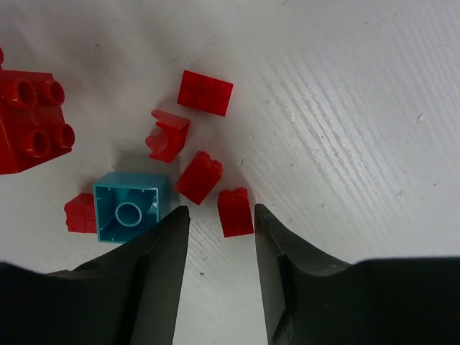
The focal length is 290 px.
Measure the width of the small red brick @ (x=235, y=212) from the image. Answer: 0.6 in
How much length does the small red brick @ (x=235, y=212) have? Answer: 0.9 in
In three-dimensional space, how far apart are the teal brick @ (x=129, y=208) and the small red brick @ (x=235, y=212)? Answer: 2.1 in
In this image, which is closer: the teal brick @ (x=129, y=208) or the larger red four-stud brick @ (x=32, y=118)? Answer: the larger red four-stud brick
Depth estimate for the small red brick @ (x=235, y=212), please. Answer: 5.7 in
